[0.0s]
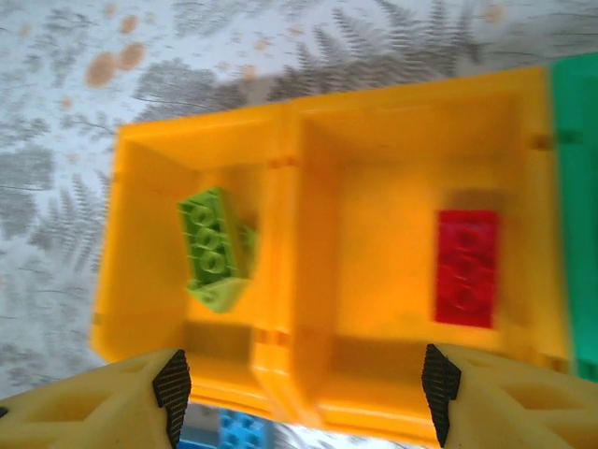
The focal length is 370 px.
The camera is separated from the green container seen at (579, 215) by 139 millimetres.
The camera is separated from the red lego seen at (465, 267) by 201 millimetres.
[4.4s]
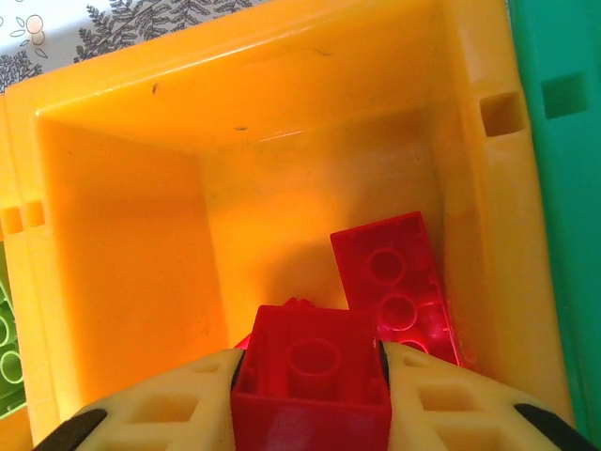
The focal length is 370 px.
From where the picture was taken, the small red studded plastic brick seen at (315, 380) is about 77 millimetres away.
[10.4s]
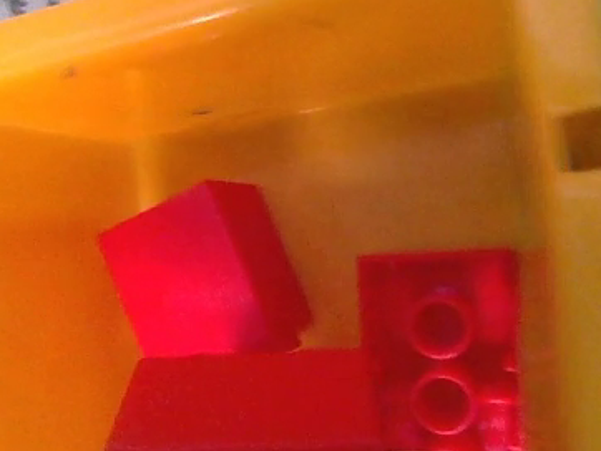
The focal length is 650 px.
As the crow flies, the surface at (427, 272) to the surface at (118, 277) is 69 millimetres.
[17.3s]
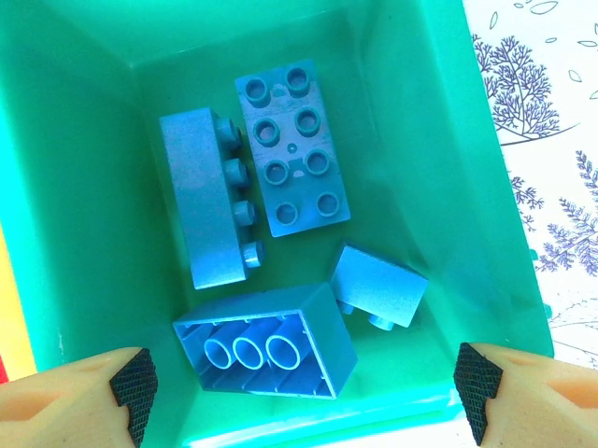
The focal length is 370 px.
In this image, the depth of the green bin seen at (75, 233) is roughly 102 millimetres.
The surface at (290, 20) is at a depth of 156 millimetres.
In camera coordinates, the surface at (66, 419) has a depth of 61 millimetres.
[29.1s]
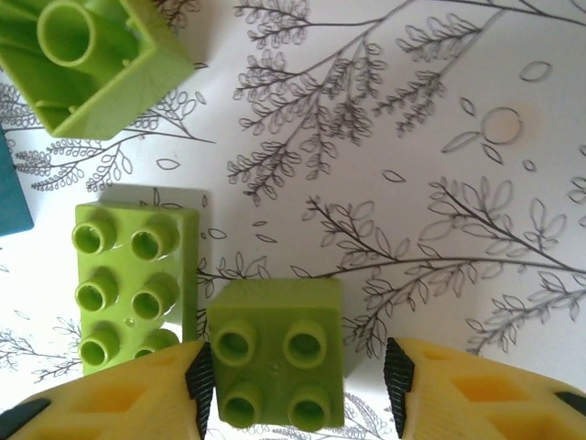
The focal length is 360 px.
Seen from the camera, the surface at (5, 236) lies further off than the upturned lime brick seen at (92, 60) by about 36 millimetres.
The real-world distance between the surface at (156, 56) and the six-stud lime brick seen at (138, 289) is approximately 56 millimetres.
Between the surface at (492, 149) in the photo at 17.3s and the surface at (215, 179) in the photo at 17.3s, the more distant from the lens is the surface at (215, 179) in the photo at 17.3s.
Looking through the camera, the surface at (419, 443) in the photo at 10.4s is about 139 millimetres away.
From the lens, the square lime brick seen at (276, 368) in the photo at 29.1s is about 86 millimetres away.
